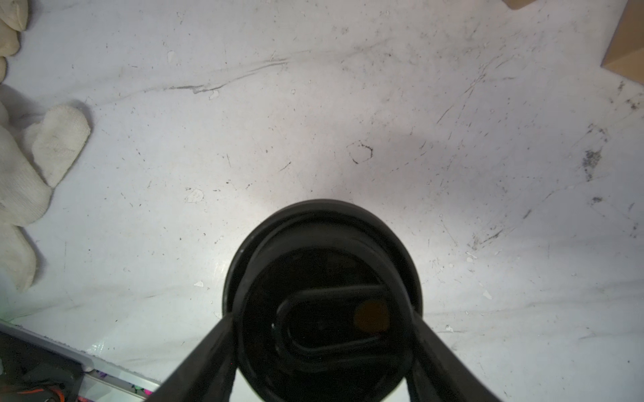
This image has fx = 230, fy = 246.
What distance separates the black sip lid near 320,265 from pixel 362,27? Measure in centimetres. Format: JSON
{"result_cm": 21.8}
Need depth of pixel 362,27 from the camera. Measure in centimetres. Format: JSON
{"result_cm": 21.4}
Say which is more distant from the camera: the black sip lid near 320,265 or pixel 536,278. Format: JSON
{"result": "pixel 536,278"}
